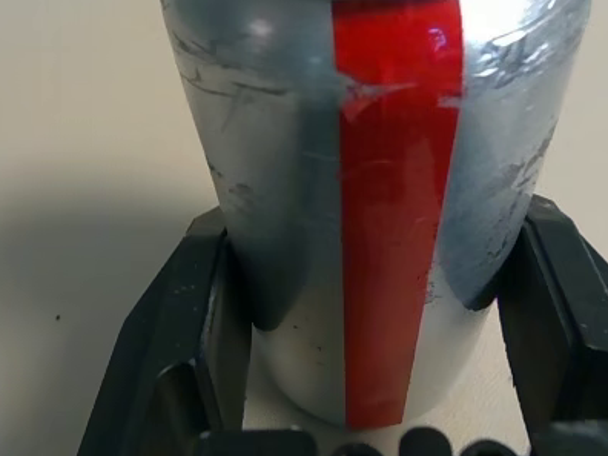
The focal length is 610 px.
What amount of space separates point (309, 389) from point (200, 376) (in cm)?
4.3

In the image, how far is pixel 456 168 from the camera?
0.073 metres

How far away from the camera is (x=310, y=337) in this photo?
106mm

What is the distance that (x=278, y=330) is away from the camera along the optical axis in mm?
111

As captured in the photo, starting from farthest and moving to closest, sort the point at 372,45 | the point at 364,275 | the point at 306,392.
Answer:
the point at 306,392 > the point at 364,275 > the point at 372,45

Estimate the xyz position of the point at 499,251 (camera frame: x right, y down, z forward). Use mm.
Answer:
(31, 4, 97)

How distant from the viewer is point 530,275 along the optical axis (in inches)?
3.84

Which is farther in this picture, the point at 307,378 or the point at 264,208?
the point at 307,378

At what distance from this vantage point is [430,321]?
0.102 metres

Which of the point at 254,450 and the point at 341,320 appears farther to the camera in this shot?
the point at 341,320

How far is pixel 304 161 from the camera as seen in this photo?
7.2 centimetres

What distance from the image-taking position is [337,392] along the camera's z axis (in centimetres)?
11.8

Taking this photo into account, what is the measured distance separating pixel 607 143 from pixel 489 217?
0.118 meters

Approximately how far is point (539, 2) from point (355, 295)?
0.049 meters

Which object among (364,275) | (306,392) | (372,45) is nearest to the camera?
(372,45)

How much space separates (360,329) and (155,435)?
1.43 inches

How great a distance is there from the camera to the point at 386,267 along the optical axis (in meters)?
0.087

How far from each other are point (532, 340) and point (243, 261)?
0.160 ft

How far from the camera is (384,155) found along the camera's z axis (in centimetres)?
7.0

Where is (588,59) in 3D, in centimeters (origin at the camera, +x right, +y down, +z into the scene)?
(10.0, -5.9, 20.5)

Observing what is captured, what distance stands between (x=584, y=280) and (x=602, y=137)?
110mm

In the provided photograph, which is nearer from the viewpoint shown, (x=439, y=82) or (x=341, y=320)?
(x=439, y=82)

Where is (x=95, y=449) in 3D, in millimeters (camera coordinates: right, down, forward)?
(-25, 26, 75)
